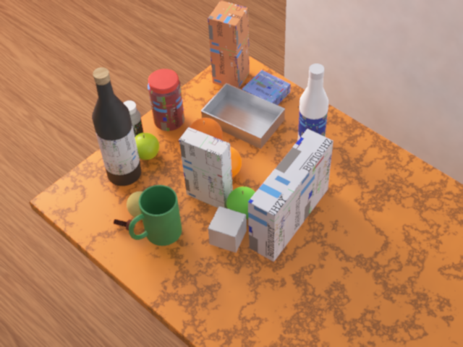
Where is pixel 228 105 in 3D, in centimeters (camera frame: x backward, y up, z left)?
(-174.4, 16.1, 0.6)

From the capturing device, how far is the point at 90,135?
295.8cm

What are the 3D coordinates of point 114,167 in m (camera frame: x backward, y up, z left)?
(-1.557, 0.013, 0.246)

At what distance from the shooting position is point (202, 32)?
10.902ft

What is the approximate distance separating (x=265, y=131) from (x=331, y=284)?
1.274 ft

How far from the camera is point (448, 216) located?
152.8 cm

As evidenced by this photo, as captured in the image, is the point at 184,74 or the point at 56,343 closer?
the point at 56,343

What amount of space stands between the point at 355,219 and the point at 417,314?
240mm

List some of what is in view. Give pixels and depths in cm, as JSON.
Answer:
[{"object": "jar", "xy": [166, 100], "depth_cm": 161.7}, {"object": "bottle", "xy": [115, 133], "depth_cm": 147.5}]

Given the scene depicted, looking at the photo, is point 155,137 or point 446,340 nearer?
point 446,340

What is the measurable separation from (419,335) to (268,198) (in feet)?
1.23

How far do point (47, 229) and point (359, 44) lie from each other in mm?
1384

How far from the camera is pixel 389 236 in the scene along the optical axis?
4.932 feet

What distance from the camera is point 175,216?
1.46 meters

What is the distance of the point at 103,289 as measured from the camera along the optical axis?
2.52 metres

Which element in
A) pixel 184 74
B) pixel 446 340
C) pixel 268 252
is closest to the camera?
pixel 446 340

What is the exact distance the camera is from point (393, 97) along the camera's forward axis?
6.234 feet

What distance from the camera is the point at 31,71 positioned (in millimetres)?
3201
